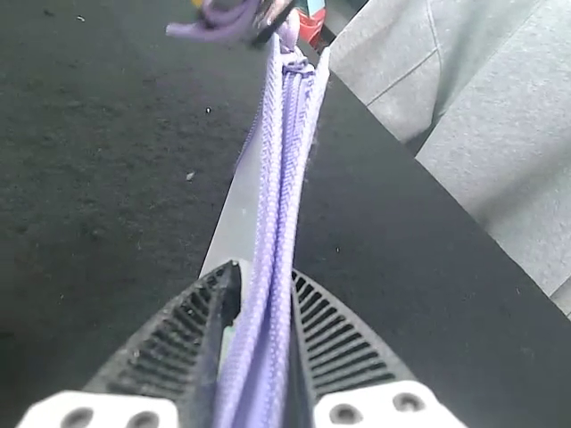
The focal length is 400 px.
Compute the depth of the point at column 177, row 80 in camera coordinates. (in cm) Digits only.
43.3

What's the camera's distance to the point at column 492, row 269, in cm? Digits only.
42.2

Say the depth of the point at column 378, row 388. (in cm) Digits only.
8.1

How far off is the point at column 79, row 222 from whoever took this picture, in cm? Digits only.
27.8

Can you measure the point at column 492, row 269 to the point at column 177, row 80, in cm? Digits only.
38.9

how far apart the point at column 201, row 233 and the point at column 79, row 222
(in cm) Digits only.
8.4

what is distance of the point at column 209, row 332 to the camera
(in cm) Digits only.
10.1

